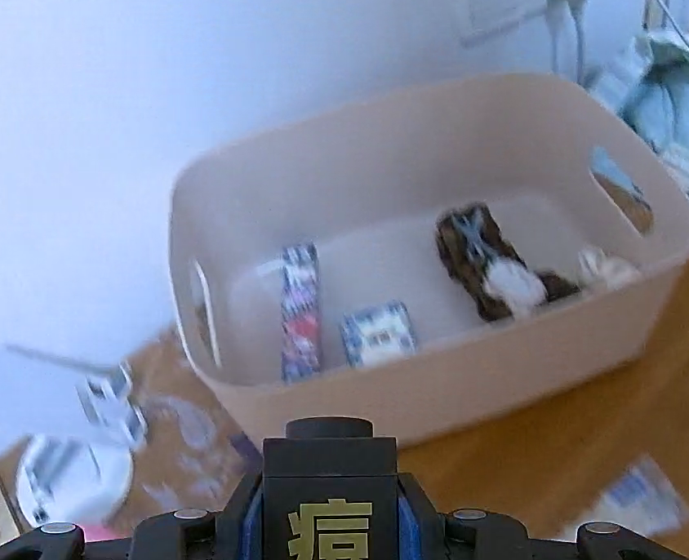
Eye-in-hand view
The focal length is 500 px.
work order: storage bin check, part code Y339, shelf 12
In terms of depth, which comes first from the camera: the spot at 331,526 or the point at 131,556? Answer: The point at 131,556.
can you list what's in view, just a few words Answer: storage bin, patterned boxes, brown fuzzy item, cables, bluish cloth, gripper
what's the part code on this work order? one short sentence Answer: the part code is Y339.
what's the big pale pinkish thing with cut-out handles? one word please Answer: basket
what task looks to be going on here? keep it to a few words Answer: sorting small items into a bin
